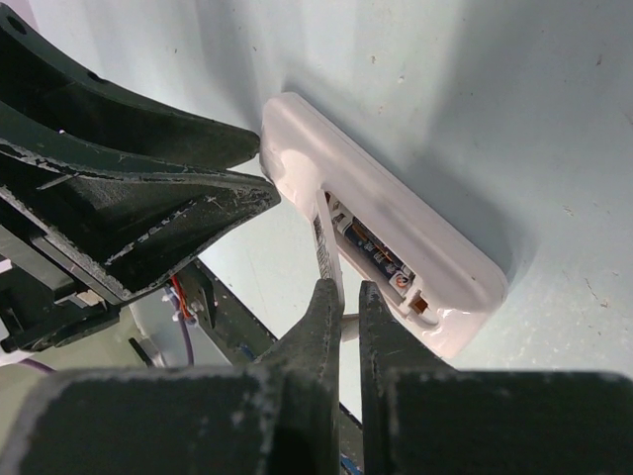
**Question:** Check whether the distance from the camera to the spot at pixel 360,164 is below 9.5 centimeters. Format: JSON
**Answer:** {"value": false}

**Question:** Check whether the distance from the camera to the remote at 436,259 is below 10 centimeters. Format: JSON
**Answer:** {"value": false}

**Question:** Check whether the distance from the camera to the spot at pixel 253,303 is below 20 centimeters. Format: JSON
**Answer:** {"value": false}

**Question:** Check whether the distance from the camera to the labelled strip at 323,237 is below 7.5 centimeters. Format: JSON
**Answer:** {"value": false}

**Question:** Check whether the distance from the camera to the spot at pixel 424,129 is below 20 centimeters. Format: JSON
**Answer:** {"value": true}

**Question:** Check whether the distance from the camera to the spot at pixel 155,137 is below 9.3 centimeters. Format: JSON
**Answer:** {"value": false}

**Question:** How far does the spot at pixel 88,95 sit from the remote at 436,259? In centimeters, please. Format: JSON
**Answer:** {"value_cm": 16.6}

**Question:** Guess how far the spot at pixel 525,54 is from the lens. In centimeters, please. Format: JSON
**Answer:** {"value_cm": 11.0}

